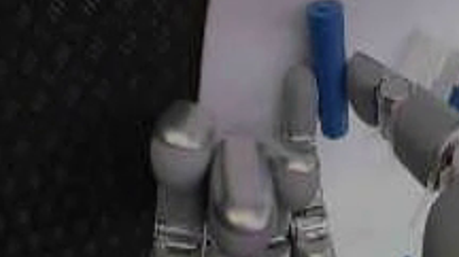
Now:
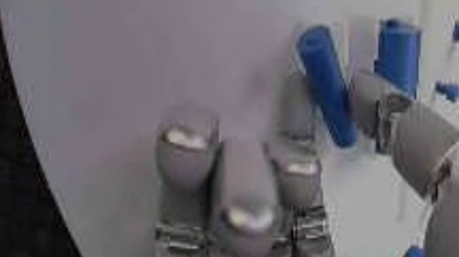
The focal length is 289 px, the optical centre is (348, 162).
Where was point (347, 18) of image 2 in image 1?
[440, 37]
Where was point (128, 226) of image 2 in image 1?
[236, 105]
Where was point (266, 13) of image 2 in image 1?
[396, 1]
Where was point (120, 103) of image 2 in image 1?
[278, 0]
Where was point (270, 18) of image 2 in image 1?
[397, 6]
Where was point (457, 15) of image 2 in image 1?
out of view
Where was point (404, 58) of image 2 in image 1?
out of view
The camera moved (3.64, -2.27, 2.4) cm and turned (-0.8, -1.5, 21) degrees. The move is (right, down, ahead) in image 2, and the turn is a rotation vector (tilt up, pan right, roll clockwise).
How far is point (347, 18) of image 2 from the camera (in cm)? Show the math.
Match in image 1: (440, 37)
Lens distortion: too large to triangulate
Depth by eye: about 14.6 cm
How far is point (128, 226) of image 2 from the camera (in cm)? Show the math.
Match in image 1: (236, 105)
Lens distortion: too large to triangulate
Depth by eye: about 8.9 cm
